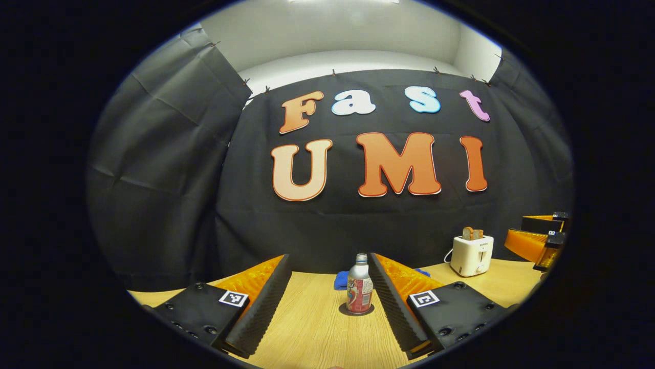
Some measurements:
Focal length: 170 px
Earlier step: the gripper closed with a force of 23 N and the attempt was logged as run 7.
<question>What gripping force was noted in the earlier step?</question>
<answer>23 N</answer>
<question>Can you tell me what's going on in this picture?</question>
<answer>A fisheye view shows a gripper's two jaws around a bottle on a wooden table, with a toaster to the right and big colourful letters on a black curtain behind.</answer>
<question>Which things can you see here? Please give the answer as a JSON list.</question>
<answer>["bottle", "dark round coaster", "toaster", "bread", "blue item", "wooden table", "black curtain", "wall letters", "gripper jaws"]</answer>
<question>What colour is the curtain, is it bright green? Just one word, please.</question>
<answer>Black</answer>
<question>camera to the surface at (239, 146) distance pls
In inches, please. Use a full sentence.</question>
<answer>From where the picture was taken, the surface at (239, 146) is about 32.0 inches away.</answer>
